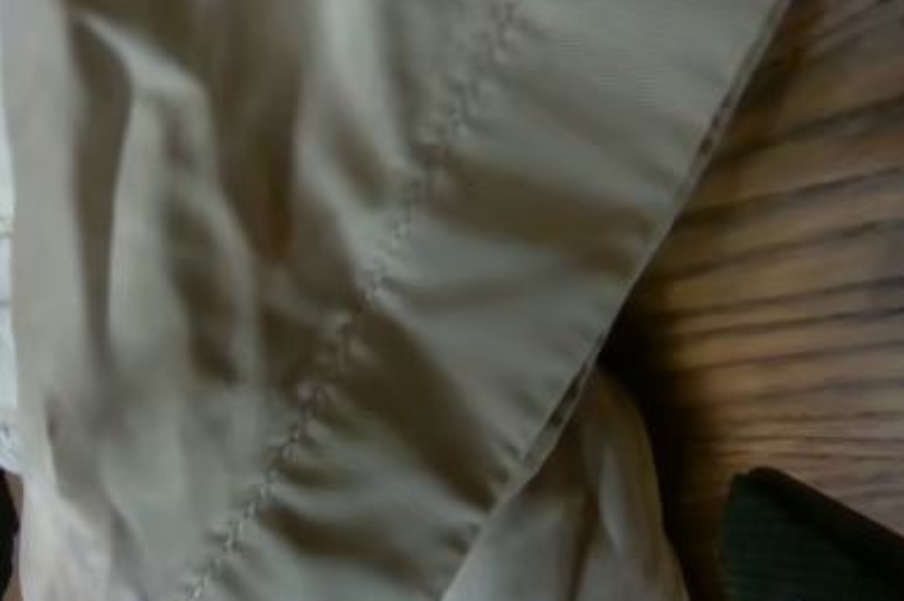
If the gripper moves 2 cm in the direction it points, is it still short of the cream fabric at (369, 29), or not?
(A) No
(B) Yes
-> (B) Yes
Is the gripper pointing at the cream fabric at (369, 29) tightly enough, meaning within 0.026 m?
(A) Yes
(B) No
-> (B) No
